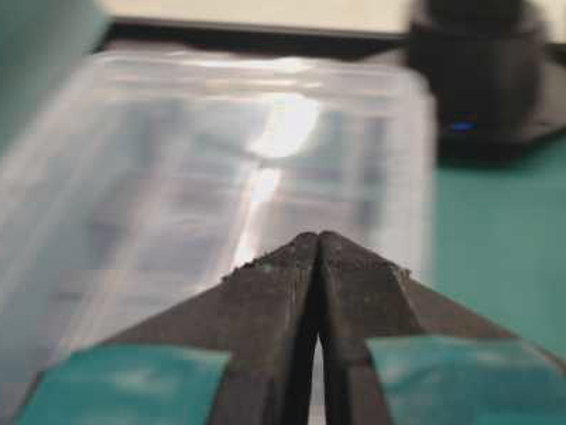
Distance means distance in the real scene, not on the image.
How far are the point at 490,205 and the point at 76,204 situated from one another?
35.1cm

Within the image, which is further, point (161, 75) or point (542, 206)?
point (542, 206)

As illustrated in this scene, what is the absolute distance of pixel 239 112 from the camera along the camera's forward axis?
511 millimetres

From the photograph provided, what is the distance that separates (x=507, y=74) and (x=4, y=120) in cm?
40.8

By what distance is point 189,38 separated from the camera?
2.953 feet

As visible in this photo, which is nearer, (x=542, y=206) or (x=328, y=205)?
(x=328, y=205)

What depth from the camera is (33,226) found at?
0.428 meters

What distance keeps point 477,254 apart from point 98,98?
0.296m

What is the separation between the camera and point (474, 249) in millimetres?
650

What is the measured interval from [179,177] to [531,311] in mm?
252

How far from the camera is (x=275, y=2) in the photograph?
2.517 metres

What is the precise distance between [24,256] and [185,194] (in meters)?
0.104

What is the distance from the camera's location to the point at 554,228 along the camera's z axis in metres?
0.673

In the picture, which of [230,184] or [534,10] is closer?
[230,184]

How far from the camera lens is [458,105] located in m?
0.747

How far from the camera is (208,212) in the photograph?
480 mm

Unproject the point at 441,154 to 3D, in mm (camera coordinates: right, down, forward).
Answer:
(135, -49, 764)

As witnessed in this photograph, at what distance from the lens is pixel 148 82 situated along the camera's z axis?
50.8 centimetres

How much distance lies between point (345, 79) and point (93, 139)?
0.141m

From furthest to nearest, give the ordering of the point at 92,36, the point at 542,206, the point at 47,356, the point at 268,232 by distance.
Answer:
the point at 92,36, the point at 542,206, the point at 268,232, the point at 47,356

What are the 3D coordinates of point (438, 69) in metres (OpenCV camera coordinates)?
(0.127, -0.117, 0.736)

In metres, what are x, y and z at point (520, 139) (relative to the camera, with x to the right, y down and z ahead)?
(0.197, -0.061, 0.744)

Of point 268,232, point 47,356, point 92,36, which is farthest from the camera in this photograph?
point 92,36
